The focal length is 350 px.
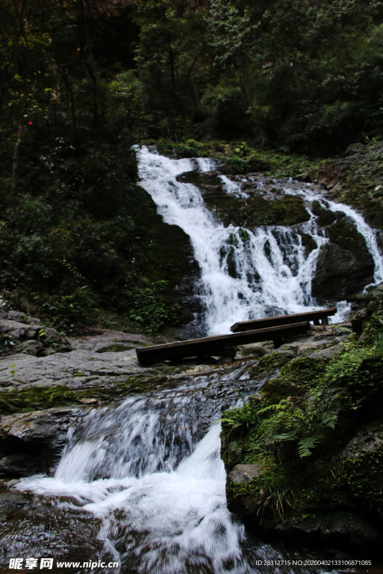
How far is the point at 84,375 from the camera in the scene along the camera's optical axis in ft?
20.4

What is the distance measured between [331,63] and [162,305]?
1933 centimetres

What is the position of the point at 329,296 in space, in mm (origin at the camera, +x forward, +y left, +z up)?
(10844, -4293, -305)

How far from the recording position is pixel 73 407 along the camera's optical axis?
4.92m

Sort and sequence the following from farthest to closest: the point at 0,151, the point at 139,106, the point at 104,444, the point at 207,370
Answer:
1. the point at 139,106
2. the point at 0,151
3. the point at 207,370
4. the point at 104,444

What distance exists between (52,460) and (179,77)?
2854 cm

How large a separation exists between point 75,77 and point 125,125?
9.35ft

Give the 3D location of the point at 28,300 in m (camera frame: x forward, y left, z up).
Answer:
(9.24, 4.33, -0.36)

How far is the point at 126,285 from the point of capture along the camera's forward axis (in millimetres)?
11711

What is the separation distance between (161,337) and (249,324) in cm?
332

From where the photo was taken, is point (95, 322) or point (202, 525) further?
point (95, 322)

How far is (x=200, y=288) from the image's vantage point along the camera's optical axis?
11695mm

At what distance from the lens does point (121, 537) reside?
2.90 metres

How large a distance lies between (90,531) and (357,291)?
10087mm

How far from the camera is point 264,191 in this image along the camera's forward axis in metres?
16.5

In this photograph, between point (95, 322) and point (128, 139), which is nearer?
point (95, 322)

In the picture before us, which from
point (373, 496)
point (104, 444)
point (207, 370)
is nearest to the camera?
point (373, 496)

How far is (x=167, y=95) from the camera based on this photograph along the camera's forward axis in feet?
84.0

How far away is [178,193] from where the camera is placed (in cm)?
1633

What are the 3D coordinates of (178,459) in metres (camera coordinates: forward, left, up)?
(3.80, 0.14, -1.89)

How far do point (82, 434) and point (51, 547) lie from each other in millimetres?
1612

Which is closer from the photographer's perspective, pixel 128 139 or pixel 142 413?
pixel 142 413

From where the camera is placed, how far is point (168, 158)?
2000 cm
